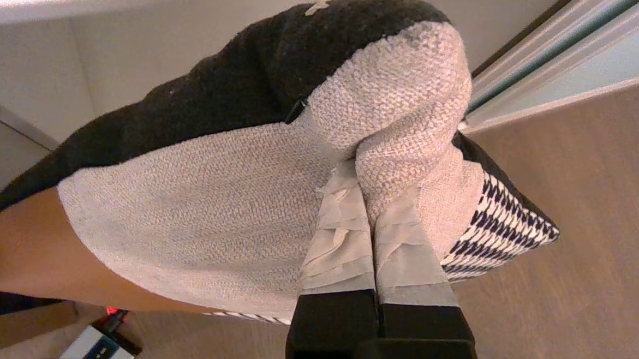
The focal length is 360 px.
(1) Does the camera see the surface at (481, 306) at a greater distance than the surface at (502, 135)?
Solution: no
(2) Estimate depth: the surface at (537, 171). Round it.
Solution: 45 inches
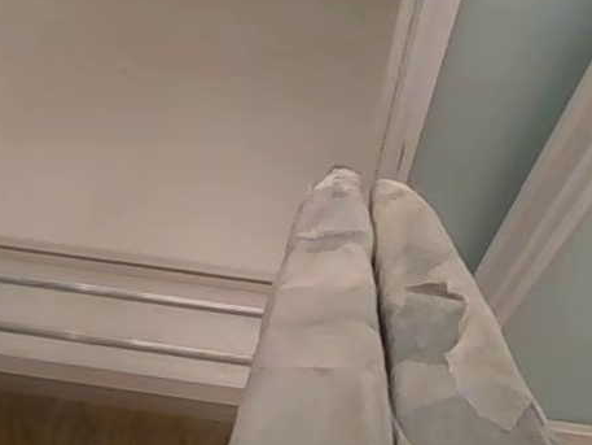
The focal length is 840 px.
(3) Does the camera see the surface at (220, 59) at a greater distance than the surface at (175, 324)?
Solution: yes
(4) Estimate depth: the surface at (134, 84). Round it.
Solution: 31 inches
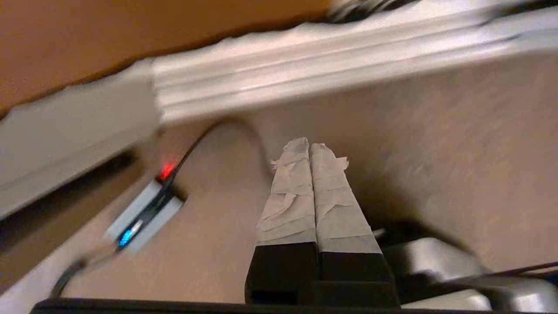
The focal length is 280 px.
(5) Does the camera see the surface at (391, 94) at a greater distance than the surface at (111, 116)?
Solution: yes
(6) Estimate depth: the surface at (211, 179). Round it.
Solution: 32 inches
